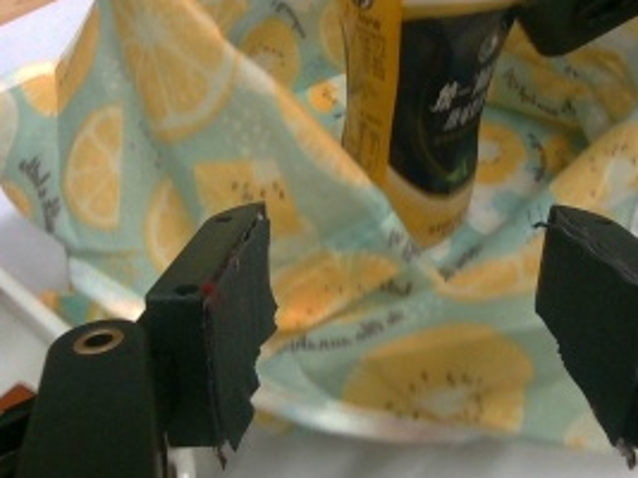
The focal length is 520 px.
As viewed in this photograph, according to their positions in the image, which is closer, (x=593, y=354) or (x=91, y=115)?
(x=593, y=354)

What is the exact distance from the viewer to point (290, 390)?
12.2cm

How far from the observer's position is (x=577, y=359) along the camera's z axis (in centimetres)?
8.6

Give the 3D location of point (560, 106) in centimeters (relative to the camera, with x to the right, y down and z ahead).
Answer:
(11.7, -6.5, 24.2)

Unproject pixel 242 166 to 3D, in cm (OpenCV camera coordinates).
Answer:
(-1.9, -1.9, 13.5)

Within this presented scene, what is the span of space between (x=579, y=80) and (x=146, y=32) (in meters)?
0.19

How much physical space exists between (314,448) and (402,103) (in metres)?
0.12

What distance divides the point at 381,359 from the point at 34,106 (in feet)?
0.45

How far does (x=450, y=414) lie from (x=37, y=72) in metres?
0.17

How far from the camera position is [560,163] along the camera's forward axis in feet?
0.83

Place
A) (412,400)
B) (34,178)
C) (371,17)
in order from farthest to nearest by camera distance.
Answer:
(34,178), (371,17), (412,400)

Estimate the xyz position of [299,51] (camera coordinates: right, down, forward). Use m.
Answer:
(-0.010, -0.103, 0.285)

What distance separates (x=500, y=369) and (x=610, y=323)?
4.3cm

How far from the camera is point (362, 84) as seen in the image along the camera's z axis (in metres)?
0.16

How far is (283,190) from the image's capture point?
134mm

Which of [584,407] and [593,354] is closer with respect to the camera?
[593,354]

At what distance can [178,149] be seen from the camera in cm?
13.9

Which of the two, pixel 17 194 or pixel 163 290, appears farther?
pixel 17 194

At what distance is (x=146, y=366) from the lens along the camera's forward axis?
6.5 centimetres

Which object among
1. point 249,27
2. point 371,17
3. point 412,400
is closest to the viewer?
point 412,400

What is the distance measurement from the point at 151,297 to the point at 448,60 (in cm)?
11.4

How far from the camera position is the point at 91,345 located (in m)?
0.07

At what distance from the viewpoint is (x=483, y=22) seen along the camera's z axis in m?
0.14
